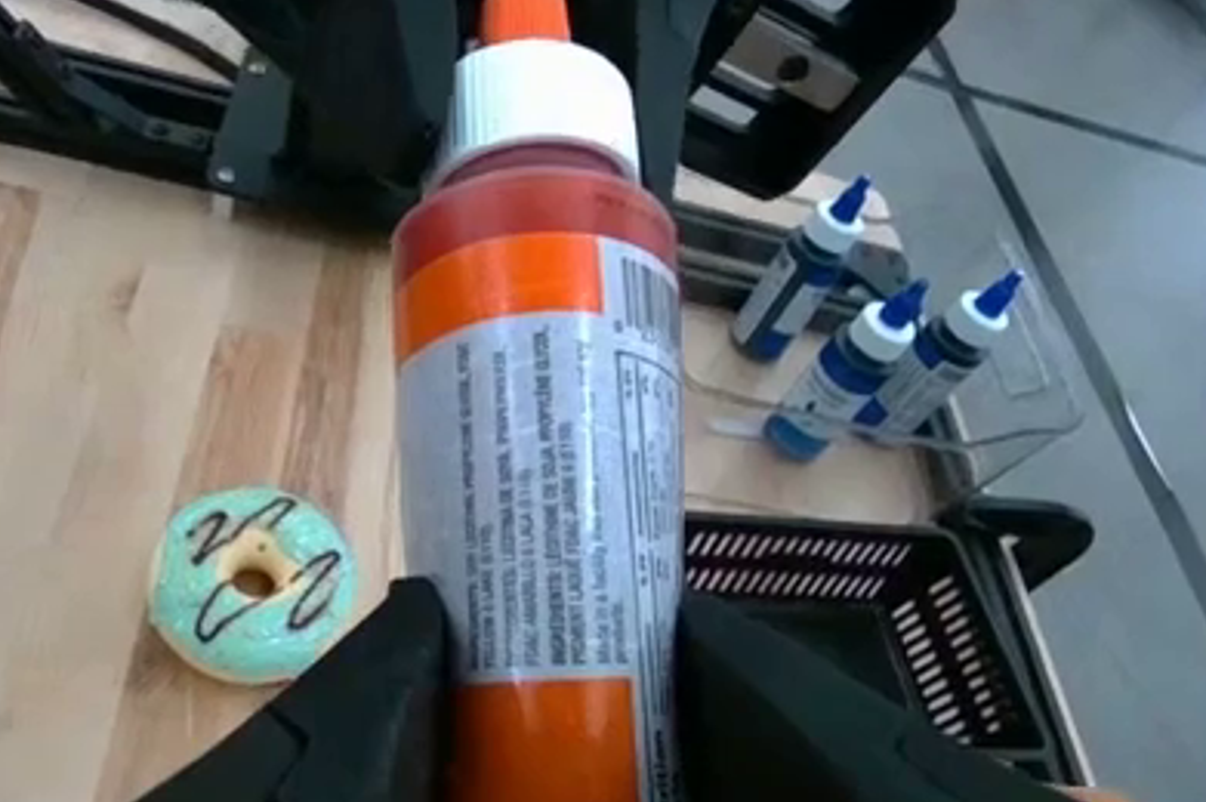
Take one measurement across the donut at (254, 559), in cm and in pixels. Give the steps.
Actual size ≈ 8.0 cm
Opposite edges: (207, 673), (295, 497)
Apparent size = √((295 − 207)² + (673 − 497)²) = 197 px
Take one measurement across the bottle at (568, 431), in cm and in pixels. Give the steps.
Actual size ≈ 3.0 cm
Opposite edges: (399, 439), (679, 426)
Apparent size = √((679 − 399)² + (439 − 426)²) = 280 px
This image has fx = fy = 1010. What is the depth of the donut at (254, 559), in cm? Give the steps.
Depth = focal length × actual size ÷ apparent size = 1010 × 8.0 ÷ 197 = 41.0 cm
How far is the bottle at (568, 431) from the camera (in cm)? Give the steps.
Depth = focal length × actual size ÷ apparent size = 1010 × 3.0 ÷ 280 = 10.8 cm
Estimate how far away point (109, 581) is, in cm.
40.6
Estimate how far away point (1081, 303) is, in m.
2.483
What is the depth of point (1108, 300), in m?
2.529
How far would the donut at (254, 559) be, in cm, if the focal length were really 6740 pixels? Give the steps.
Depth = focal length × actual size ÷ apparent size = 6740 × 8.0 ÷ 197 = 273.7 cm
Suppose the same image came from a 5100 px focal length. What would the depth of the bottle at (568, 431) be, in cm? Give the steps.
Depth = focal length × actual size ÷ apparent size = 5100 × 3.0 ÷ 280 = 54.6 cm
